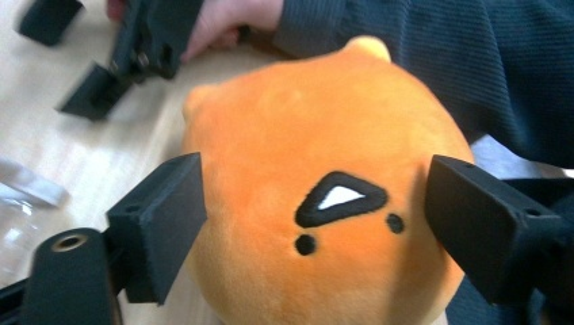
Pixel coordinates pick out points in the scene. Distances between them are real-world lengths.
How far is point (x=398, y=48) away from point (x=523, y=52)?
approx. 0.094 m
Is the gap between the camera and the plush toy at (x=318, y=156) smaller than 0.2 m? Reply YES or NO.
YES
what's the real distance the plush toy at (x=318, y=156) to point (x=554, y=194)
approx. 0.274 m
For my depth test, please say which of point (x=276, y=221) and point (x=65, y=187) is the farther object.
point (x=65, y=187)
